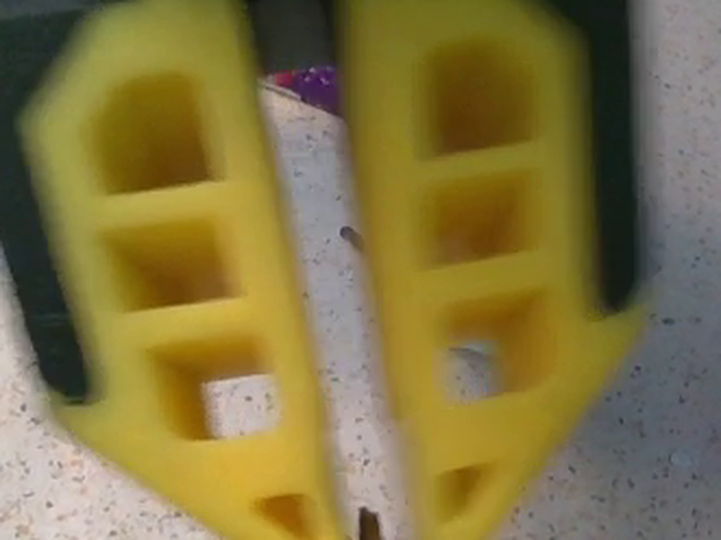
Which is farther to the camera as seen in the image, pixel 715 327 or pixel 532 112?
pixel 715 327

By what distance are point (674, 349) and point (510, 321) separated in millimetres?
262

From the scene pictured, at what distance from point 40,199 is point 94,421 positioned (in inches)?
0.84

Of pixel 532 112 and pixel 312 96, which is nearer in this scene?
pixel 532 112

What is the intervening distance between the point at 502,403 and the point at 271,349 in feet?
0.078

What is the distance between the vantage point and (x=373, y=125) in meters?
0.081

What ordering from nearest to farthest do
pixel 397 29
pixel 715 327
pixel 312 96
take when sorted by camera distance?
pixel 397 29 < pixel 715 327 < pixel 312 96

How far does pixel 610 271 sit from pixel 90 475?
9.25 inches

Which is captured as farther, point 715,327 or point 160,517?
point 715,327

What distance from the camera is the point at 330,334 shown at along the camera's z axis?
0.324 m

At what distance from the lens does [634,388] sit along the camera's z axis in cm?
31.5

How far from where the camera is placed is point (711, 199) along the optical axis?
1.280 ft

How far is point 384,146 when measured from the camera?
3.20 inches

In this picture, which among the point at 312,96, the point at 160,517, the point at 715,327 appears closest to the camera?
the point at 160,517

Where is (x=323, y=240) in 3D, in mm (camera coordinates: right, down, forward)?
(-15, -12, 357)

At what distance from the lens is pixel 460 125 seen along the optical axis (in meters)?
0.091

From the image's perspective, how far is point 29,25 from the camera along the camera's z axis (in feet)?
0.256

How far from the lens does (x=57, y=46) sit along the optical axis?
0.078 m

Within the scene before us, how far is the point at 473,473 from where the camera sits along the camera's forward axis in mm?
88

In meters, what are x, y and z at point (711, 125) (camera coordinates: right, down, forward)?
(0.175, -0.072, 0.427)

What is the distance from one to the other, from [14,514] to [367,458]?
115mm

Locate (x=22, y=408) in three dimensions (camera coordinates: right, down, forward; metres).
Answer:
(-0.117, 0.048, 0.294)

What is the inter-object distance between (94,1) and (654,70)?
425 mm
